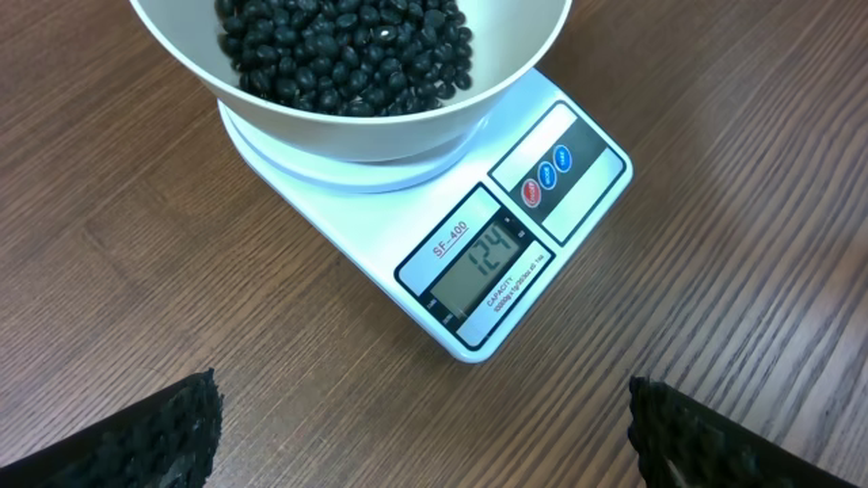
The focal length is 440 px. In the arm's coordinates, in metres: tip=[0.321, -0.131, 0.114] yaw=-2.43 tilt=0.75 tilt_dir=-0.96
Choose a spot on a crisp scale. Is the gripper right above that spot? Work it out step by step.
Crisp scale: pixel (463, 222)
Spot straight below the gripper: (408, 386)
Error right in the image ≈ 0.025 m
Error up in the image ≈ 0.080 m
Image right, in the arm's axes = (cos(yaw), sin(yaw)) = (cos(-2.43), sin(-2.43)) = (-0.757, -0.653)
Image up, in the arm's axes = (-sin(yaw), cos(yaw)) = (0.653, -0.757)
Move = error right × image right + error up × image up = 0.025 × (-0.757, -0.653) + 0.080 × (0.653, -0.757) = (0.033, -0.077) m
New position = tip + move = (0.321, -0.131) + (0.033, -0.077) = (0.354, -0.208) m
Distance to move = √(0.033² + (-0.077)²) = 0.084 m
Lined up (within 0.02 m)? 0.084 ≥ 0.02, so no
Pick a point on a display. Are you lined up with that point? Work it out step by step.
Display: pixel (463, 285)
Spot straight below the gripper: (408, 386)
Error right in the image ≈ 0.026 m
Error up in the image ≈ 0.048 m
Image right, in the arm's axes = (cos(yaw), sin(yaw)) = (cos(-2.43), sin(-2.43)) = (-0.757, -0.653)
Image up, in the arm's axes = (-sin(yaw), cos(yaw)) = (0.653, -0.757)
Move = error right × image right + error up × image up = 0.026 × (-0.757, -0.653) + 0.048 × (0.653, -0.757) = (0.012, -0.053) m
New position = tip + move = (0.321, -0.131) + (0.012, -0.053) = (0.333, -0.184) m
Distance to move = √(0.012² + (-0.053)²) = 0.054 m
Lined up (within 0.02 m)? 0.054 ≥ 0.02, so no
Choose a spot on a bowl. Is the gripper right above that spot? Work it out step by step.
Bowl: pixel (517, 26)
Spot straight below the gripper: (408, 386)
Error right in the image ≈ 0.044 m
Error up in the image ≈ 0.160 m
Image right, in the arm's axes = (cos(yaw), sin(yaw)) = (cos(-2.43), sin(-2.43)) = (-0.757, -0.653)
Image up, in the arm's axes = (-sin(yaw), cos(yaw)) = (0.653, -0.757)
Move = error right × image right + error up × image up = 0.044 × (-0.757, -0.653) + 0.160 × (0.653, -0.757) = (0.071, -0.150) m
New position = tip + move = (0.321, -0.131) + (0.071, -0.150) = (0.392, -0.281) m
Distance to move = √(0.071² + (-0.150)²) = 0.166 m
Lined up (within 0.02 m)? 0.166 ≥ 0.02, so no
